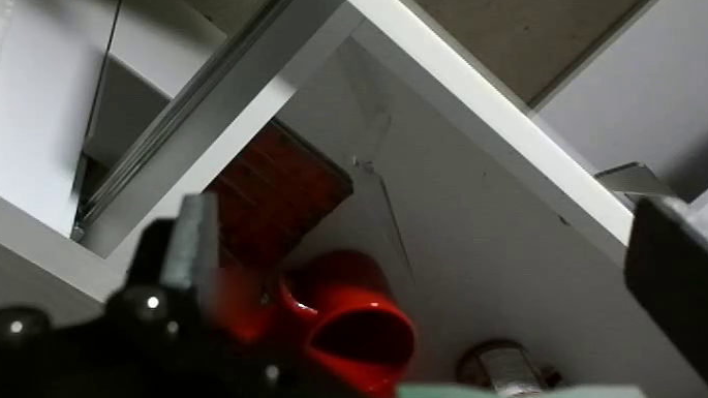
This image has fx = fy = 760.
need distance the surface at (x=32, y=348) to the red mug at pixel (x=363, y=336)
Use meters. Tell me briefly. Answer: Roughly 0.525 metres.
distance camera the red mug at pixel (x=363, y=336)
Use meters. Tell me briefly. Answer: 0.616 metres, roughly.
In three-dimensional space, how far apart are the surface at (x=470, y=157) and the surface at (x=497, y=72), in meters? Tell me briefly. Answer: It's about 0.882 metres.
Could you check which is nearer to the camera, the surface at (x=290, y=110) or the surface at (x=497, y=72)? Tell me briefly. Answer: Closer: the surface at (x=290, y=110)
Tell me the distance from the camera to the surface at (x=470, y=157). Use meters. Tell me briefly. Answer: Looks like 0.592 metres.
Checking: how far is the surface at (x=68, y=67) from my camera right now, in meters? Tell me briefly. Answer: It's roughly 0.661 metres from the lens.
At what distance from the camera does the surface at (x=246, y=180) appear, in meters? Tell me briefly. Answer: It's about 0.577 metres away.
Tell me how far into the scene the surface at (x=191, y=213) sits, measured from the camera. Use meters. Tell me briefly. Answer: Estimated at 0.144 metres.
